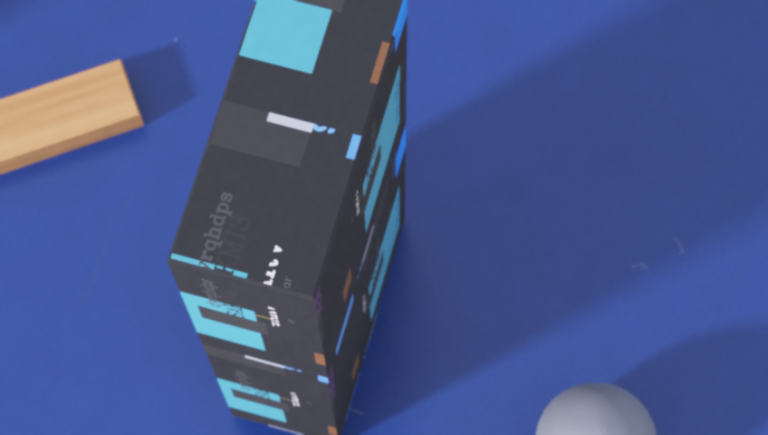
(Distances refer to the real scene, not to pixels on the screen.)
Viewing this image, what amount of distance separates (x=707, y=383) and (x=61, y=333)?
8.84 inches

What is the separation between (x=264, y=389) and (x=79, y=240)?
0.114 metres

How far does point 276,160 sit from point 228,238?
0.077ft

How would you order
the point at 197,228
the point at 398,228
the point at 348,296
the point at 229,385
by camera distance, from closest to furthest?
the point at 197,228
the point at 348,296
the point at 229,385
the point at 398,228

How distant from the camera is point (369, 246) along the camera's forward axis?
1.673 ft

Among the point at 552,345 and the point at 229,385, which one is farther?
the point at 552,345

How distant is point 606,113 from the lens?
0.621m

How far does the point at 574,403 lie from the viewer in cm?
55.1

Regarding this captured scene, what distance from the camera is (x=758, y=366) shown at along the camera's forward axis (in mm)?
590

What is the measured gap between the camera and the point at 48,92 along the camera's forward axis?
2.010 feet

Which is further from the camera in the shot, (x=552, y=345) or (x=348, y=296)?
(x=552, y=345)

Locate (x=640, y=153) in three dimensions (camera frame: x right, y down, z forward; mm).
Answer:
(92, -23, 616)

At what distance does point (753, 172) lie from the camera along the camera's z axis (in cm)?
61.3

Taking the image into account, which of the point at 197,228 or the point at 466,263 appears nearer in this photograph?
the point at 197,228

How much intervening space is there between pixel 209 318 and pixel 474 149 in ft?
0.595

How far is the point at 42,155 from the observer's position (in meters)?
0.613

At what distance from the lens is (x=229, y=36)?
0.632m

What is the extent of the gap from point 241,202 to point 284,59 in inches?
1.57

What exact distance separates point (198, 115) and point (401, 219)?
8.7 cm

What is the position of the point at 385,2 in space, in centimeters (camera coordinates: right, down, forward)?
(0.0, -5.5, 44.1)

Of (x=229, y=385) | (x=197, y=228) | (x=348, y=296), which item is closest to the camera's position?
(x=197, y=228)

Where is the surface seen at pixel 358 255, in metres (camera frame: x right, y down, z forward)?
(-0.007, 0.011, 0.486)

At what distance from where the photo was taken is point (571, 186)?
612 millimetres
